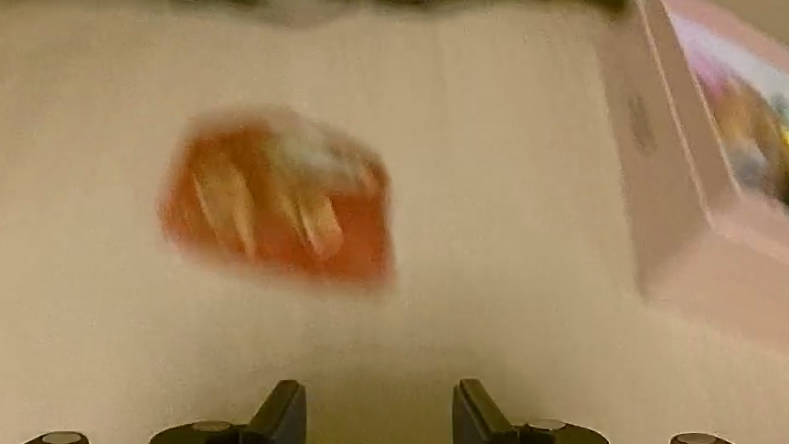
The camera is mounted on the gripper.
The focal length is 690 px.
Query: Horizontal position check: is the red packet at 285,193 right or left of the box at 722,251 in the image?
Options: left | right
Result: left
Query: With an aperture of 10 centimeters, is the gripper too narrow for the red packet at 285,193?
Options: Yes | No
Result: No
